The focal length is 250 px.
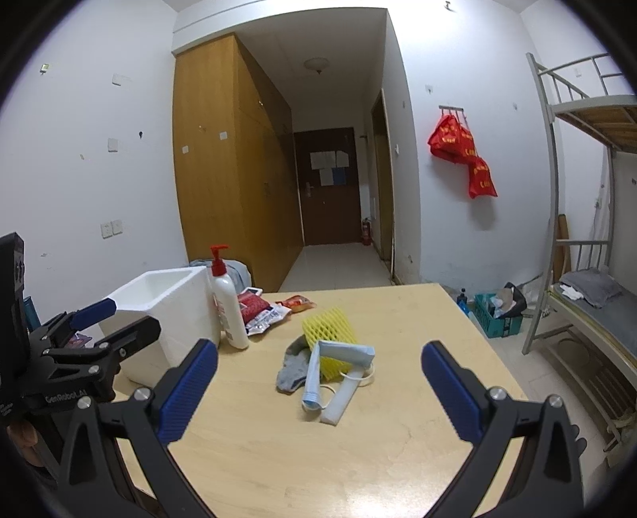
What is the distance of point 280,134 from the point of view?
9.664 feet

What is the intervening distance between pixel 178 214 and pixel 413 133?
1.904 metres

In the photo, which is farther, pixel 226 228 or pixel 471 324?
pixel 226 228

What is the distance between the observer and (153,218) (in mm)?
1435

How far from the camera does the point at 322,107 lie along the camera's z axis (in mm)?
3556

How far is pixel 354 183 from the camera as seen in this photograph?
397.5cm

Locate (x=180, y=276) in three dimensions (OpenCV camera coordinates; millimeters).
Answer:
(-269, 10, 418)

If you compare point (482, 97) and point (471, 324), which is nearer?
point (471, 324)

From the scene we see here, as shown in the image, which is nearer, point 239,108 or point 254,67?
point 239,108

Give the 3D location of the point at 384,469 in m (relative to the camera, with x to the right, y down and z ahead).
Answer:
(0.071, 0.216, 0.193)

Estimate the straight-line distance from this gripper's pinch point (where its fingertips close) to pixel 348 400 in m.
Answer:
0.223

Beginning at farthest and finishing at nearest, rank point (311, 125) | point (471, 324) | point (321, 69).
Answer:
point (311, 125) → point (321, 69) → point (471, 324)

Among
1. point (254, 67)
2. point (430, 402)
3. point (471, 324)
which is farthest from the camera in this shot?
point (254, 67)

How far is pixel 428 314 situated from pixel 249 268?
161.4cm

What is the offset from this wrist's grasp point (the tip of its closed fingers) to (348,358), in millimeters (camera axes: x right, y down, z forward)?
(42, 93, 215)

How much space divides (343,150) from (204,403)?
13.786 feet

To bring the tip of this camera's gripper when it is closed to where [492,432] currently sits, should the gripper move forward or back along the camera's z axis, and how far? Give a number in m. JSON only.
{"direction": "back", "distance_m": 0.083}

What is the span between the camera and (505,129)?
1217 mm

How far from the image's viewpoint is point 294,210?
12.108 feet

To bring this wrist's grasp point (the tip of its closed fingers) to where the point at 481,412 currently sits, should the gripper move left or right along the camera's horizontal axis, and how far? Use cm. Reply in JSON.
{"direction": "right", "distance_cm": 5.2}

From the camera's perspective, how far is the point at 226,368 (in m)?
0.386

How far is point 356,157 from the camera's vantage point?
3819 millimetres

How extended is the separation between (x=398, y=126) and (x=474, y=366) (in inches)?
78.26

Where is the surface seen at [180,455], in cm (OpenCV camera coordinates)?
(-17.9, 23.6, 20.7)

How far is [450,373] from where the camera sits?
3.10 inches

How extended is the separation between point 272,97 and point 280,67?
46.9cm

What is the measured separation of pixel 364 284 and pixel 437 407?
92.09 inches
